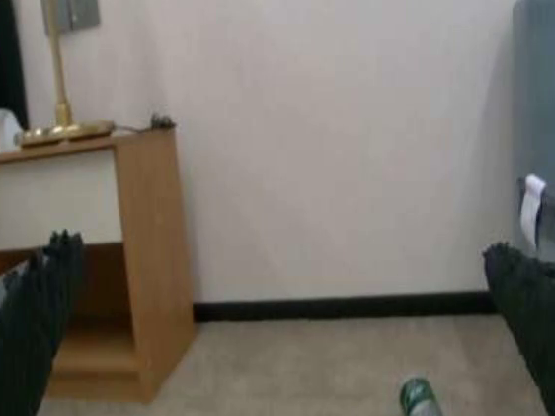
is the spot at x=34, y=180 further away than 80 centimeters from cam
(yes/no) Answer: Yes.
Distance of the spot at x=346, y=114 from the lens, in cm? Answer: 126.5 centimeters.
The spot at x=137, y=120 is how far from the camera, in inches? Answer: 53.6 inches.
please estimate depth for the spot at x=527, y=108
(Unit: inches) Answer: 42.3 inches.
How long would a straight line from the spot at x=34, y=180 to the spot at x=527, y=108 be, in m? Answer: 1.055 meters.
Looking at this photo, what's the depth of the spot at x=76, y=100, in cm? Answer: 138.8 centimeters.
